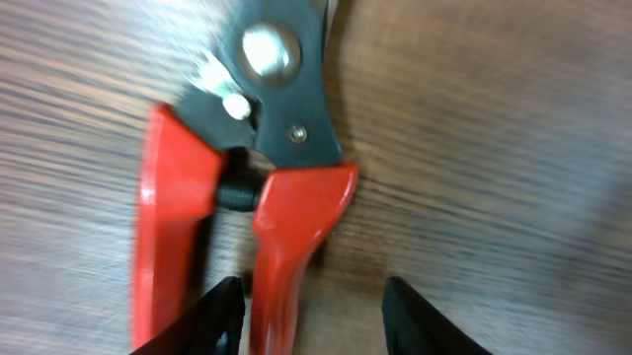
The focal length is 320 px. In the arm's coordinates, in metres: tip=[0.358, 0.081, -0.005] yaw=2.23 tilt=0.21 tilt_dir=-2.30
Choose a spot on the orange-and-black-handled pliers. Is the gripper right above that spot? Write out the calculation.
Orange-and-black-handled pliers: at (251, 106)
Where the gripper would land: (314, 281)
Error right in the image ≈ -0.014 m
Error up in the image ≈ 0.054 m
Image right, in the arm's axes = (cos(yaw), sin(yaw)) = (cos(2.23), sin(2.23)) = (-0.612, 0.790)
Image up, in the arm's axes = (-sin(yaw), cos(yaw)) = (-0.790, -0.612)
Move = error right · image right + error up · image up = -0.014 · (-0.612, 0.790) + 0.054 · (-0.790, -0.612) = (-0.034, -0.044) m
Goal = tip + move = (0.358, 0.081) + (-0.034, -0.044) = (0.324, 0.037) m
Length of the move = √((-0.034)² + (-0.044)²) = 0.056 m
Lined up (within 0.02 m)? 0.056 ≥ 0.02, so no
